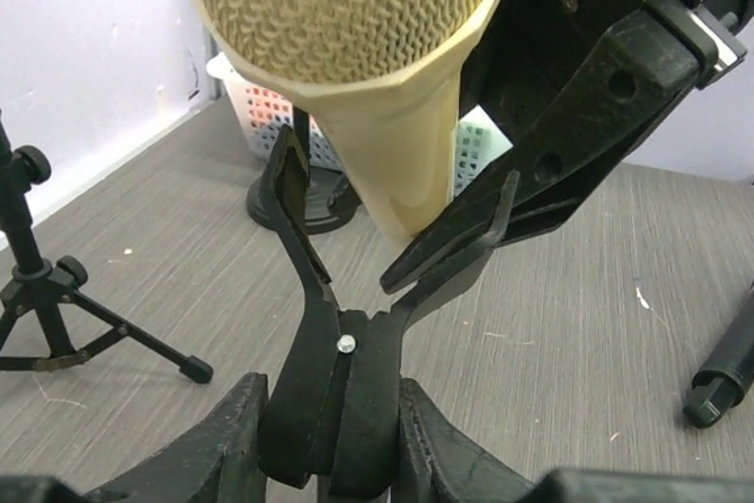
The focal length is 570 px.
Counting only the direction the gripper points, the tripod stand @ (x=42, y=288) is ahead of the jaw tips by 15.1 centimetres.
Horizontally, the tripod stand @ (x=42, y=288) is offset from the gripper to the left.
